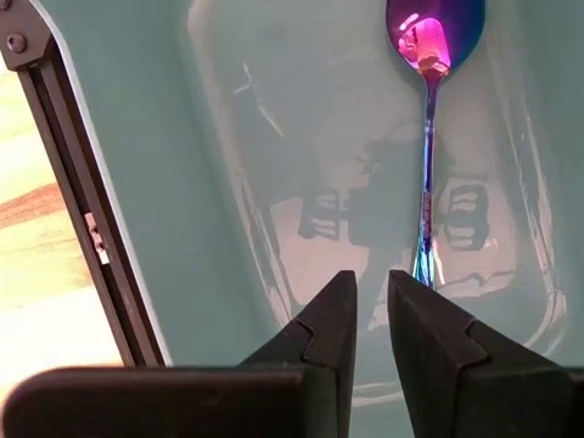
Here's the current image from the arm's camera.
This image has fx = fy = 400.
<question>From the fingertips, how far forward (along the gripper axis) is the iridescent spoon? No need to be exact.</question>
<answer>approximately 4 in</answer>
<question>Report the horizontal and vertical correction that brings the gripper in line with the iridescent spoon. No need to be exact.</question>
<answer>right 1 in / up 3 in</answer>
